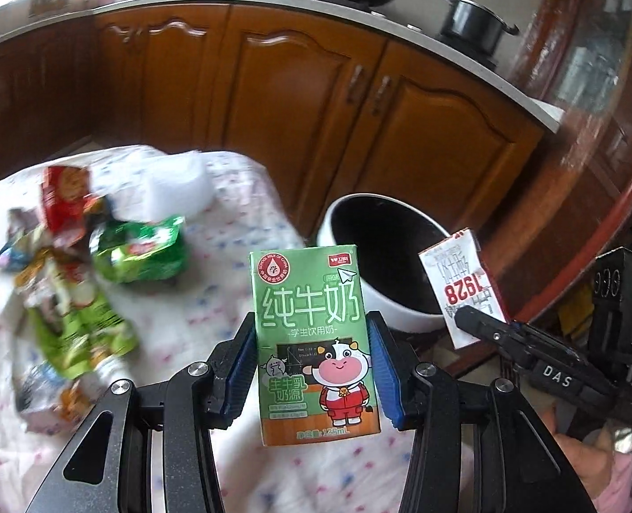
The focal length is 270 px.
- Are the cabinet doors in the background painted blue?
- No, the cabinet doors are brown wood.
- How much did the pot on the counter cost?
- Can't tell from the photo.
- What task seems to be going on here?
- Grippers seem to be picking up packages and wrappers from a table, probably to put them in a bin.
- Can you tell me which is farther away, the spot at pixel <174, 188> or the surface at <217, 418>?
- The spot at pixel <174, 188>.
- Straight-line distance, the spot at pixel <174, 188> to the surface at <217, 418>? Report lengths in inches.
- Roughly 9.0 in.
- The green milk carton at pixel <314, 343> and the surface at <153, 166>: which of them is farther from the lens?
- The surface at <153, 166>.
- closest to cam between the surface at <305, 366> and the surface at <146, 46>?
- The surface at <305, 366>.
